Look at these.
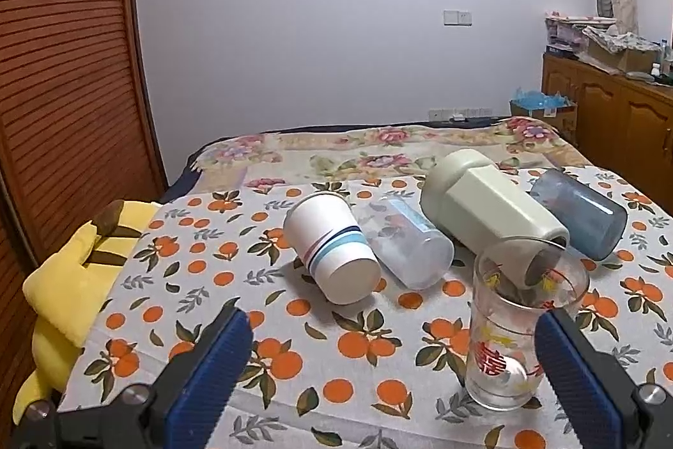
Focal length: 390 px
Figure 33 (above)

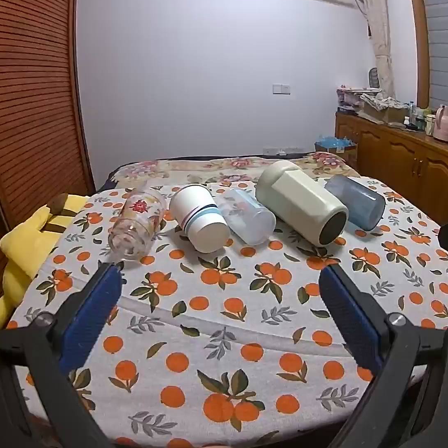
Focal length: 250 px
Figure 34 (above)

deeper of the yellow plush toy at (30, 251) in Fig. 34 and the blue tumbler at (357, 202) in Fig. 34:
The yellow plush toy.
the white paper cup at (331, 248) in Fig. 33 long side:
104 mm.
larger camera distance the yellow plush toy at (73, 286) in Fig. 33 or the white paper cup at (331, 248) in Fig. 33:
The yellow plush toy.
